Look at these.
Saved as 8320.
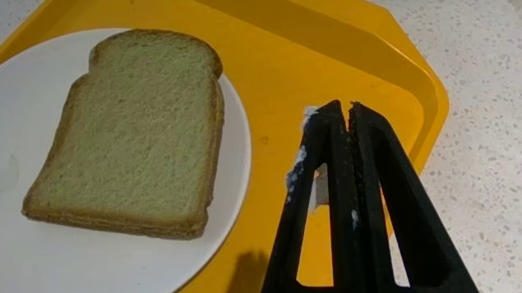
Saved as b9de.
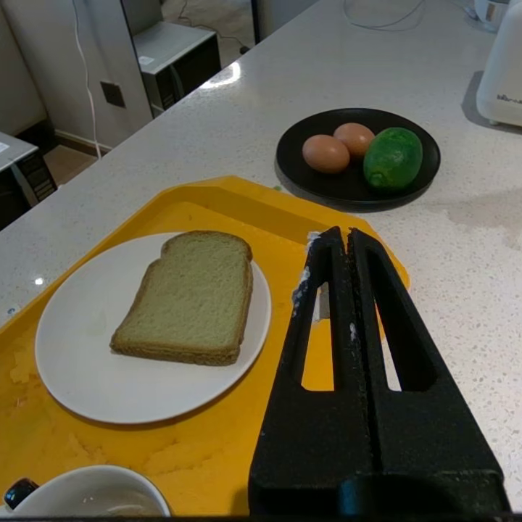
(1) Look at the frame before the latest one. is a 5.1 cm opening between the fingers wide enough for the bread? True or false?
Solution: False
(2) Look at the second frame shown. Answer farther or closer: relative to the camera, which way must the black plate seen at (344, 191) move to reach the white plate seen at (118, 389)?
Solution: closer
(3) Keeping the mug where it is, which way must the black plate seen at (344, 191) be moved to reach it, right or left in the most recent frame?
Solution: left
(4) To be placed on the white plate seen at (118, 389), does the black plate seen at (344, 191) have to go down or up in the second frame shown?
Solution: down
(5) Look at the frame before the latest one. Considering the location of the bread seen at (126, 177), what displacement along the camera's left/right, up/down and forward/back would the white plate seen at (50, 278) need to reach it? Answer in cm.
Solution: right by 4.0, up by 5.7, forward by 1.5
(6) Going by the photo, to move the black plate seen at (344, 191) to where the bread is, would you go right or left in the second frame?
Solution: left
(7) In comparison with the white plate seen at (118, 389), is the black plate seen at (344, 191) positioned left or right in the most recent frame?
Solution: right
